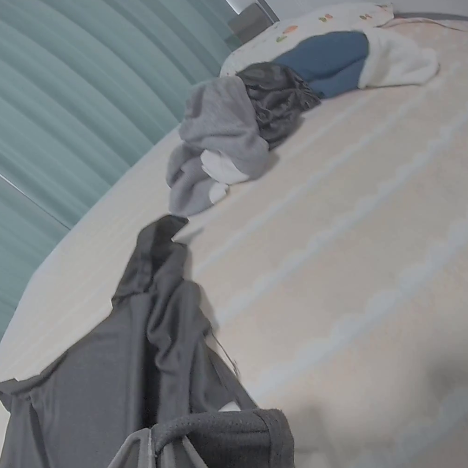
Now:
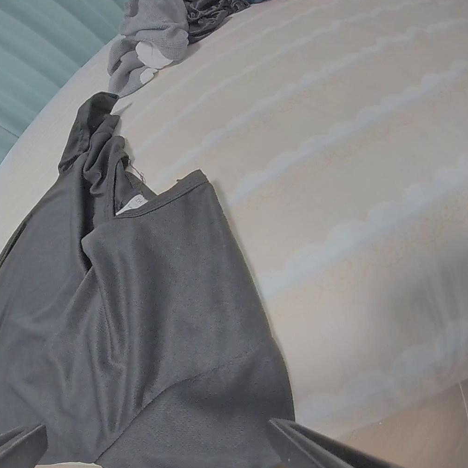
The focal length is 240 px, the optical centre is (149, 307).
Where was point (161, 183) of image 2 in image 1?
[266, 392]
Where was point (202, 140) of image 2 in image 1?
[330, 328]
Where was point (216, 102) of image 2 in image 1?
[337, 257]
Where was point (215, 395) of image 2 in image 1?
out of view
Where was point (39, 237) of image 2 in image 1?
[84, 388]
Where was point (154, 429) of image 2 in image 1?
out of view
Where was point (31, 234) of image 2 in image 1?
[74, 376]
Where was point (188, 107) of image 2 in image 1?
[293, 258]
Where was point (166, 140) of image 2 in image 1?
[267, 310]
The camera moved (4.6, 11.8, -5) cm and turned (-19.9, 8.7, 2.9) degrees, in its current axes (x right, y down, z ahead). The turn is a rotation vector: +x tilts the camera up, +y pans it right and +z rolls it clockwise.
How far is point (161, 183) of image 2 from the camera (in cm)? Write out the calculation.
In image 1: (266, 392)
Lens distortion: too large to triangulate
Estimated depth ≈ 21.7 cm
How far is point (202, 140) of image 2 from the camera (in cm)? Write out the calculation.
In image 1: (330, 328)
Lens distortion: too large to triangulate
Estimated depth ≈ 19.8 cm
